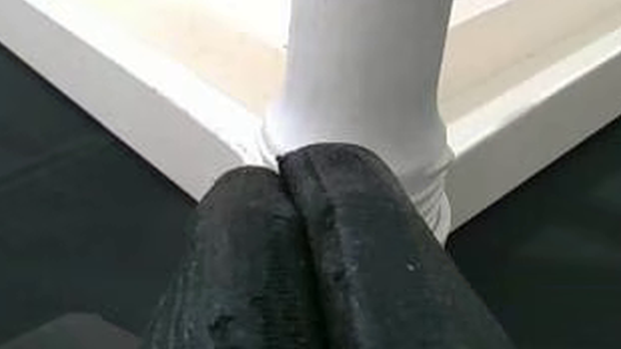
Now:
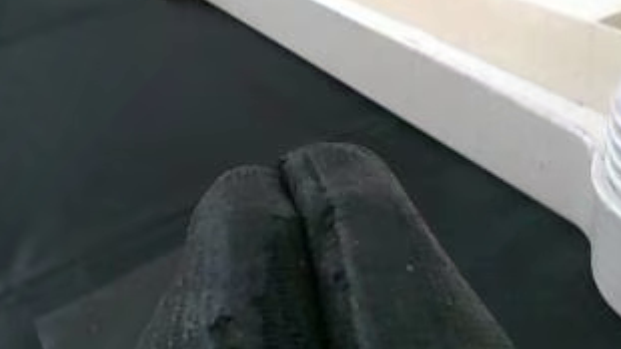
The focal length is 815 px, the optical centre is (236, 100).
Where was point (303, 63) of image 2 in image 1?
[23, 66]
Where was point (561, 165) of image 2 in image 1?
hidden
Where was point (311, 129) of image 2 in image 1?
[19, 135]
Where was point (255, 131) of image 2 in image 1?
out of view
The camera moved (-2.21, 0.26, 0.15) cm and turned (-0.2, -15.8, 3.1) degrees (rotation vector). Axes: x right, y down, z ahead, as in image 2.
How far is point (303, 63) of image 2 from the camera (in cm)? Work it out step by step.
Same point in image 1: (23, 66)
Lens distortion: small
Corrected for the turn = (23, 66) rotated by (0.2, 15.8, -3.1) degrees = (251, 69)
Parallax in x = 251 - 303 = -52 px
Pixels from centre = 251 - 236 = 15 px
Depth = (focal length * move right - pixels from centre * move ahead) / parallax = (815 * (-2.21) - 15 * 0.15) / (-52) = (-1801.15 - 2.25) / (-52) = -1803.4 / (-52) = 34.7 cm
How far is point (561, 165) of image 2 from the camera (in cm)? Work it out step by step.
Same point in image 1: hidden, so can't triangulate
Depth ~ 22.4 cm
